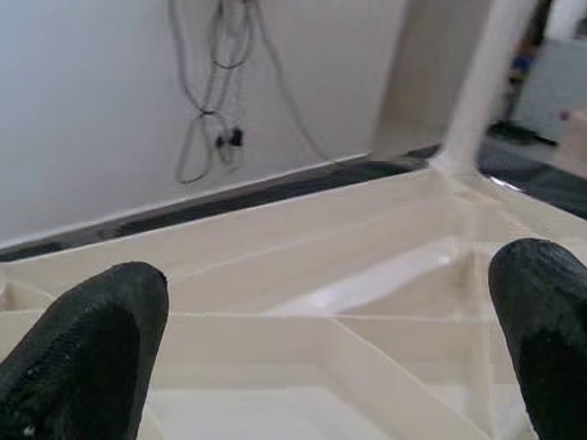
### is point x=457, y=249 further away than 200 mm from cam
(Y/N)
Y.

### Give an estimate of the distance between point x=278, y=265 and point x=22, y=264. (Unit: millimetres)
143 mm.

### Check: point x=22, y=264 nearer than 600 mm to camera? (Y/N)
Y.

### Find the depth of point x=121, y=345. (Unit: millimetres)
80 mm.

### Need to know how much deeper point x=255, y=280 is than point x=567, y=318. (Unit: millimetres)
233 mm.

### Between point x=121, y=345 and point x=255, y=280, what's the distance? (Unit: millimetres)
228 mm.

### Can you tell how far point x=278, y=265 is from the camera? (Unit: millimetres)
323 mm.

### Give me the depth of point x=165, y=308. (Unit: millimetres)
103 mm.

